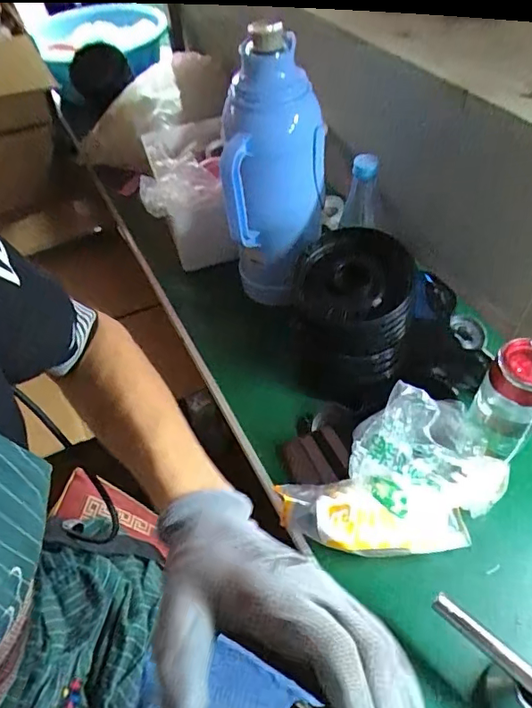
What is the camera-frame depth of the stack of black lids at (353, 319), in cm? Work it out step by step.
Edge pixels: (353, 227), (354, 410)
Real span across the view ≈ 23.6 cm
Apparent span = √((354 − 353)² + (410 − 227)²) = 183 px
Focal length ≈ 510 px
Distance from the camera = focal length × real span / apparent span = 510 × 23.6 / 183 = 65.8 cm
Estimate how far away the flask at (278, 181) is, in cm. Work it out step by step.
Edge pixels: (271, 23), (271, 306)
Real span across the view ≈ 37.3 cm
Apparent span = 306 − 23 = 283 px
Distance from the camera = focal length × real span / apparent span = 510 × 37.3 / 283 = 67.2 cm
